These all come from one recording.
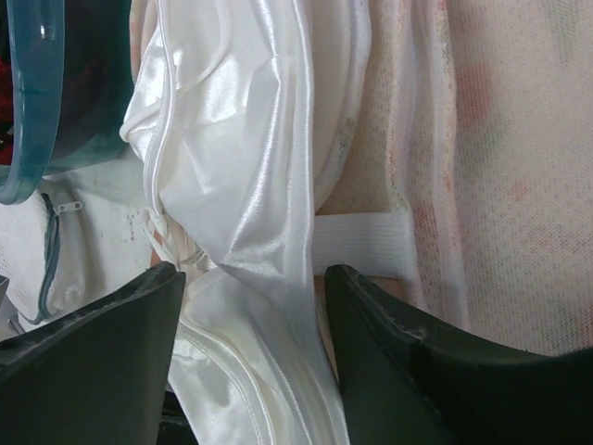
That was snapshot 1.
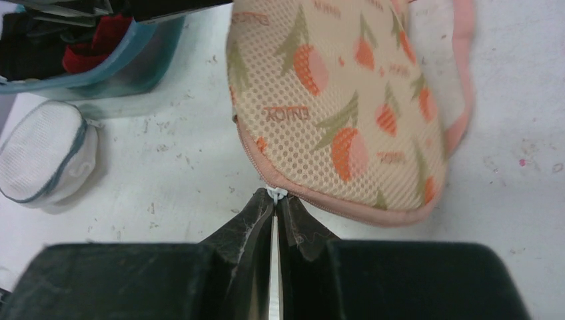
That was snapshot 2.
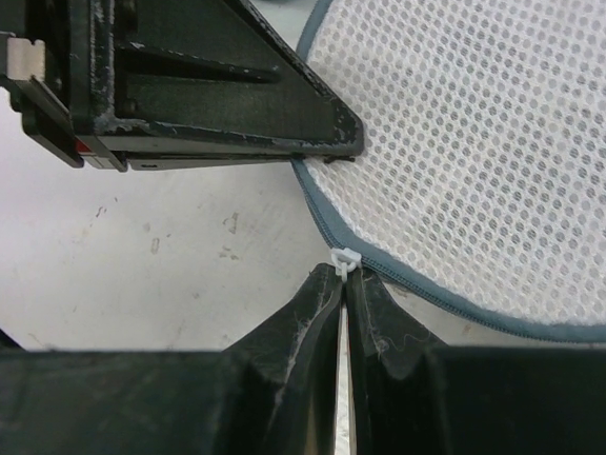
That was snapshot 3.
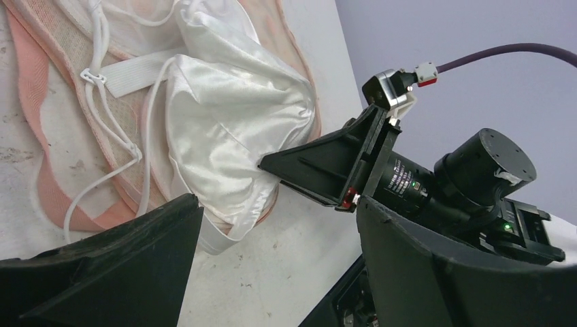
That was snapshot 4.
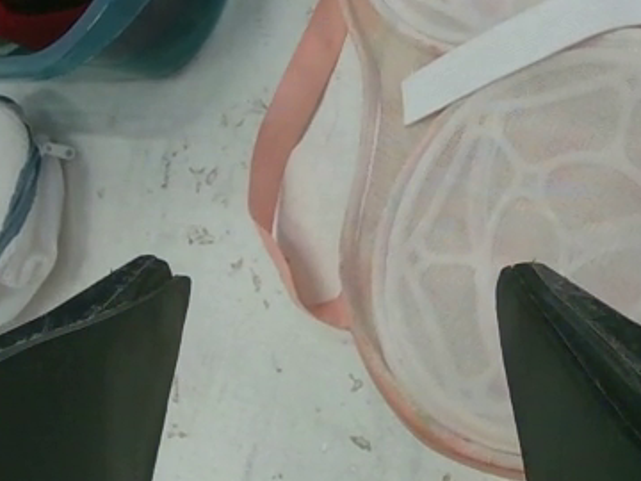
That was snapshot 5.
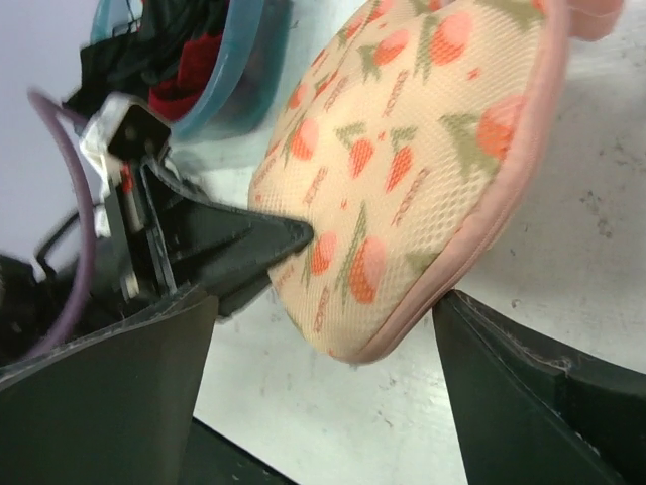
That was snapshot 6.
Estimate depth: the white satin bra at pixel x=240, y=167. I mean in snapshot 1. Approximately 14.9 centimetres.
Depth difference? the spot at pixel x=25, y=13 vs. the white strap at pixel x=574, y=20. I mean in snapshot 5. The gap is 14.0 centimetres.
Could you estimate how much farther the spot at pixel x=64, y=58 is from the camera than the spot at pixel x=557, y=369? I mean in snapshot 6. Roughly 65.4 centimetres farther from the camera.
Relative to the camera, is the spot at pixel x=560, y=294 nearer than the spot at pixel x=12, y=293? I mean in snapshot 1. Yes
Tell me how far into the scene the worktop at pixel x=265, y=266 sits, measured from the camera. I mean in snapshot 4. 31.4 centimetres, roughly.
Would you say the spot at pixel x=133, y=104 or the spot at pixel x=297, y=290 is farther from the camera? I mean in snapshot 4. the spot at pixel x=297, y=290
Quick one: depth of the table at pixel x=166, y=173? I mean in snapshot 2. About 36.1 centimetres.
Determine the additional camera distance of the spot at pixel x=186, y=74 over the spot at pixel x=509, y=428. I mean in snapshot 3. About 11.0 centimetres further away.
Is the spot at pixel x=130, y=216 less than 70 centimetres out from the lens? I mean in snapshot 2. Yes
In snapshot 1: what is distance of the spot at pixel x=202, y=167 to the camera Its depth is about 15.7 centimetres.
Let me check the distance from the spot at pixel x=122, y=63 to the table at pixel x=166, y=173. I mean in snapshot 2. Approximately 13.9 centimetres.
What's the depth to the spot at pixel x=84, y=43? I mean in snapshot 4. Approximately 20.7 centimetres.
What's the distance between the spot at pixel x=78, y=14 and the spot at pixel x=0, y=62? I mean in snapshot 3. My estimate is 2.4 centimetres.
